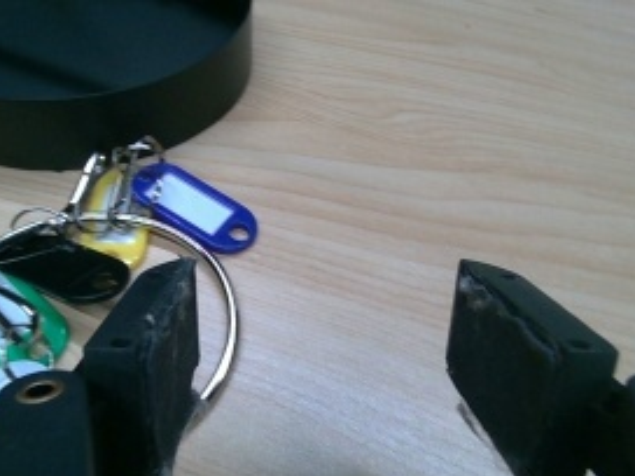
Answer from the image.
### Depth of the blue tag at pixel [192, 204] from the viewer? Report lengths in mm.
174 mm.

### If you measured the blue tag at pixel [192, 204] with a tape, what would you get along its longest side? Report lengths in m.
0.048 m.

